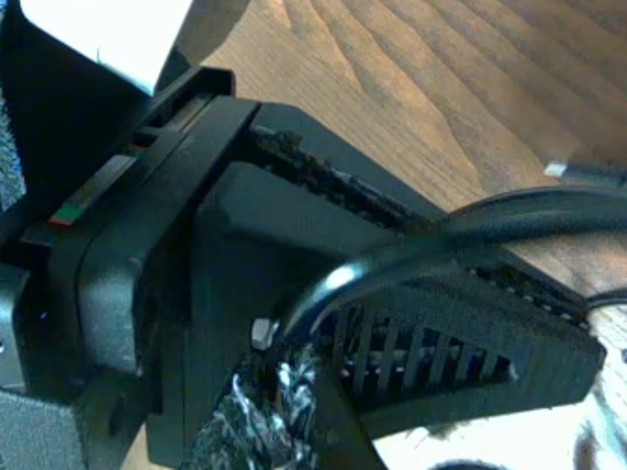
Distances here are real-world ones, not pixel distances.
distance from the spot at pixel [502, 411] to the spot at pixel [562, 396] is roughly 1.2 cm
As far as I can tell, the spot at pixel [58, 148] is 10.8 cm from the camera.
From the spot at pixel [622, 170] to the spot at pixel [58, 148] it is 17.5 cm.
When the spot at pixel [0, 60] and the spot at pixel [622, 170] are compared by camera distance, the farther is the spot at pixel [622, 170].
Relative to the camera, the spot at pixel [374, 86] sits at a depth of 28.9 cm.
From the viewpoint of this photo, the spot at pixel [189, 323] is 11.0 cm away.
The spot at pixel [502, 411] sits 12.7 cm from the camera.
From the viewpoint of this photo, the spot at pixel [562, 396] is 12.5 cm away.
